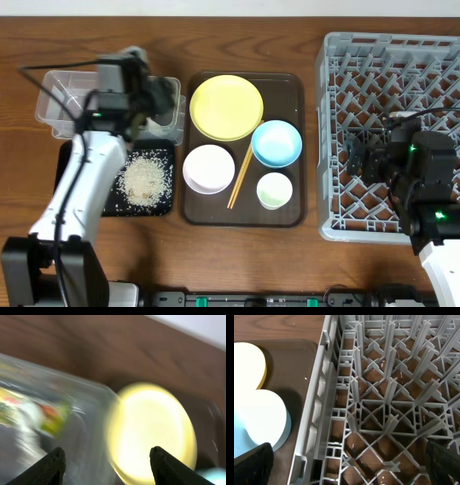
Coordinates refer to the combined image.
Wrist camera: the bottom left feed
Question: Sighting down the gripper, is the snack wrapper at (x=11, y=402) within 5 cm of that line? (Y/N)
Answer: N

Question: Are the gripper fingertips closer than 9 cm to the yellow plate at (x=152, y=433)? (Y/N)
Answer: N

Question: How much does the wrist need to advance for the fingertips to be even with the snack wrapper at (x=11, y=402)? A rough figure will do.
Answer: 11 cm

